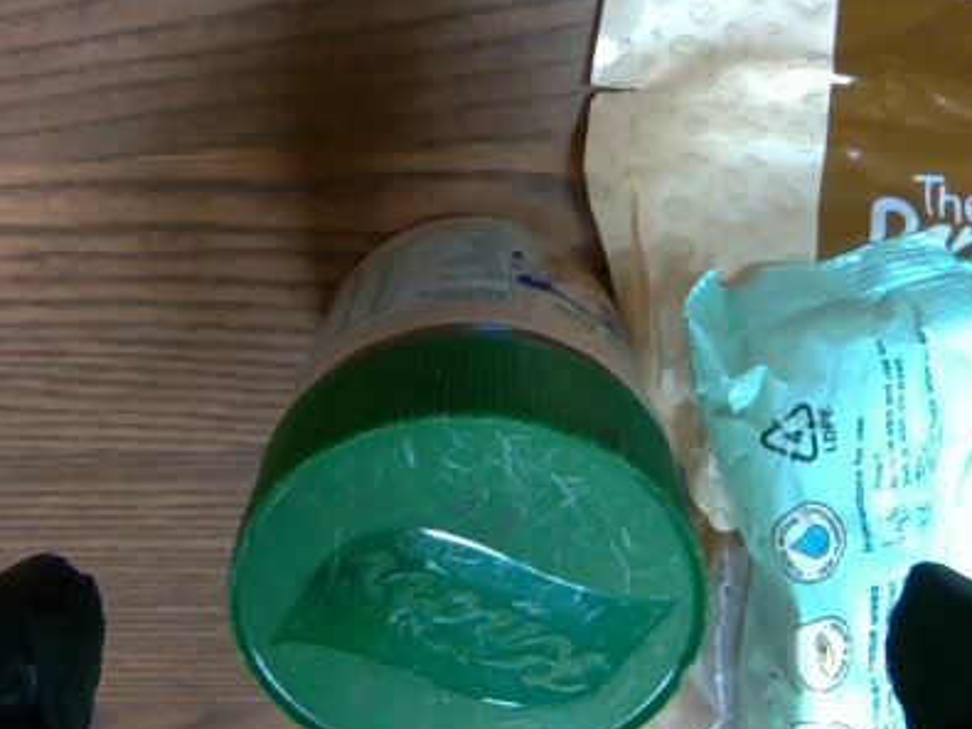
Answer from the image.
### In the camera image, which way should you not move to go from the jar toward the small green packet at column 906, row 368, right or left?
Left

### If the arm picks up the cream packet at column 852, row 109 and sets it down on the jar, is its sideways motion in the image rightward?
No

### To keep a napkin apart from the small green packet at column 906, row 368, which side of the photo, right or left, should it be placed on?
Left

